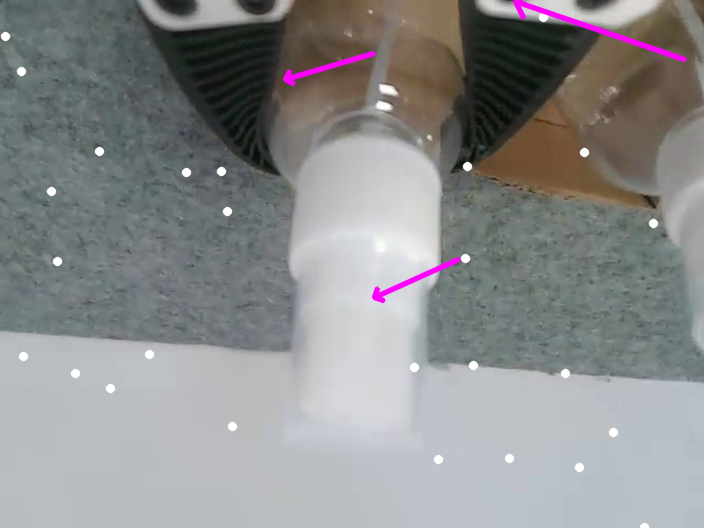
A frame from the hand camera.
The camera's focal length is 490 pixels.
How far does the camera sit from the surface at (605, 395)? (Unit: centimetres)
~30.6 cm
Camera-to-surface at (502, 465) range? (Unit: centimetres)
~28.1 cm
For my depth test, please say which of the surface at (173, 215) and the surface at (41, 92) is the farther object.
The surface at (173, 215)
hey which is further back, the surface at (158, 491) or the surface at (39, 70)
The surface at (158, 491)
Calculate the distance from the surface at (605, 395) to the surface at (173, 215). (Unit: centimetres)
~27.4 cm
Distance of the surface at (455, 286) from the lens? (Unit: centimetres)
~27.0 cm
